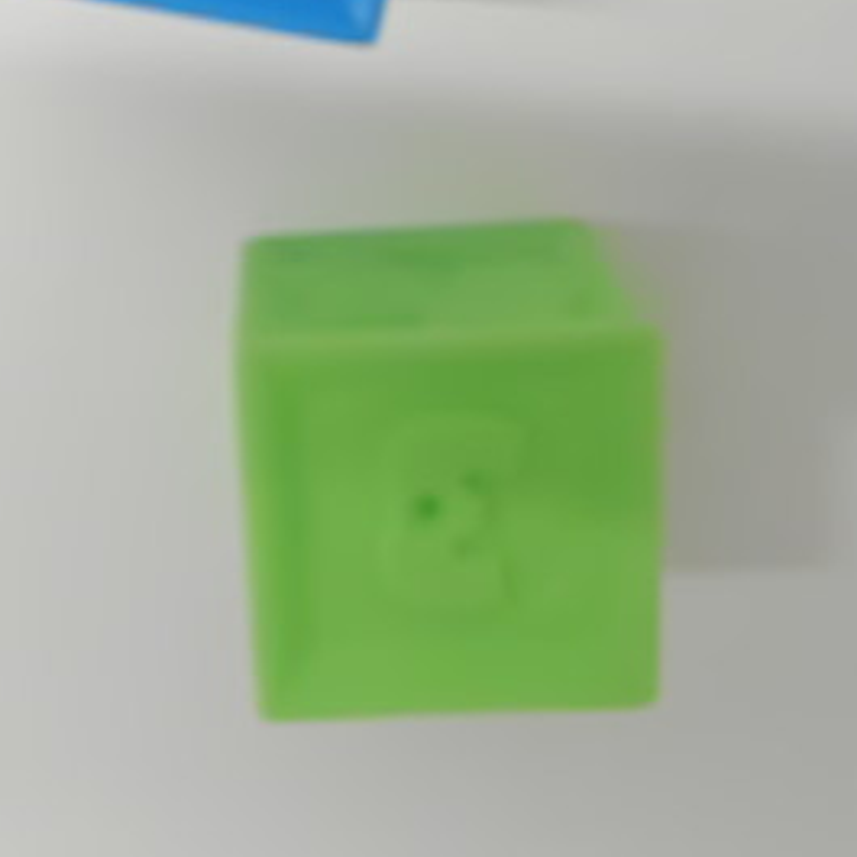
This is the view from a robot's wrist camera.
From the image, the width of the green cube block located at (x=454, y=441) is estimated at two inches.
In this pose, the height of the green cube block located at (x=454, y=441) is two inches.
